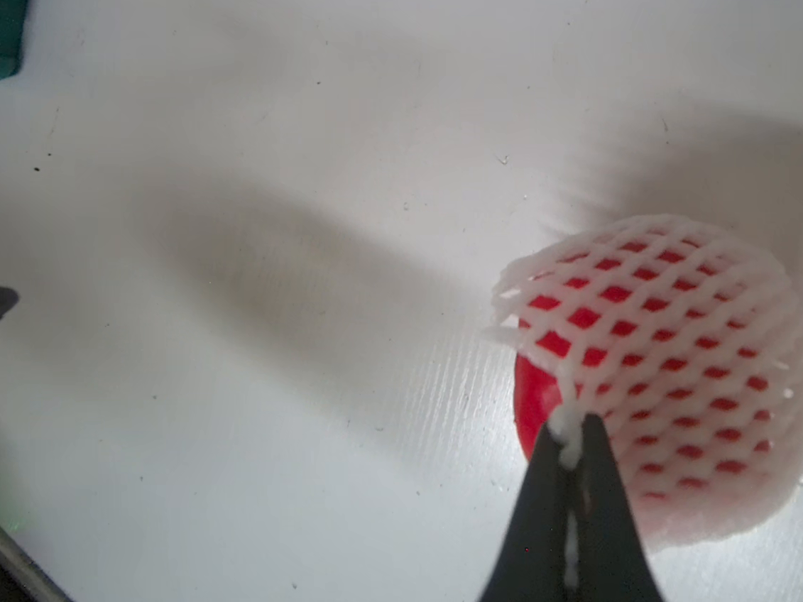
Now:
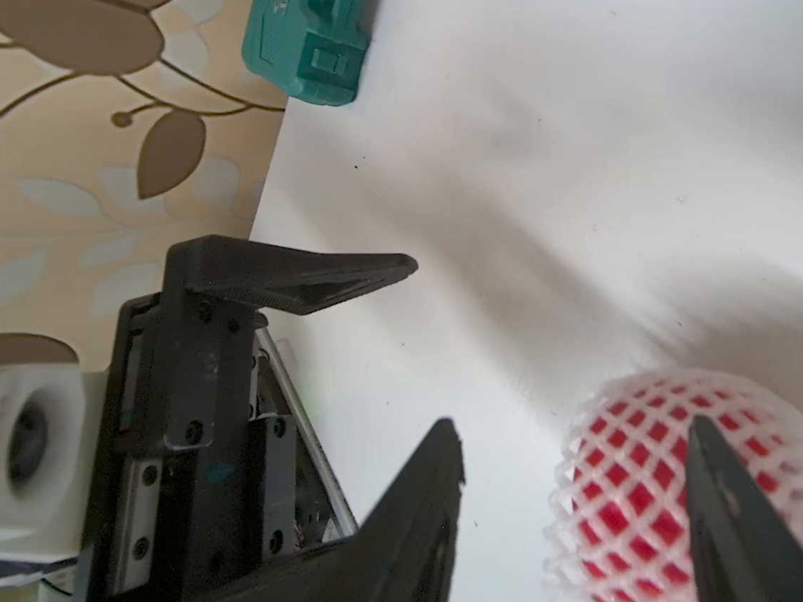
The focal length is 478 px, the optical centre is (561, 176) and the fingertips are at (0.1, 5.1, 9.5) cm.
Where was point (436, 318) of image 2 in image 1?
[196, 352]
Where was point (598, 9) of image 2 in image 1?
out of view
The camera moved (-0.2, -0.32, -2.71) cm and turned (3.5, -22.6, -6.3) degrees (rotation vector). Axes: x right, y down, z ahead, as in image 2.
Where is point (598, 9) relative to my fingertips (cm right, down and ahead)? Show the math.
In image 1: out of view, so can't triangulate
Depth ~ 25.9 cm
Right of the camera ~ 2.0 cm
Down from the camera ~ -8.5 cm
From the fingertips = (right, down, depth) - fingertips = (2.0, -8.5, 25.9) - (0.1, 5.1, 9.5) = (1.9, -13.6, 16.4) cm
Between the fingers? no
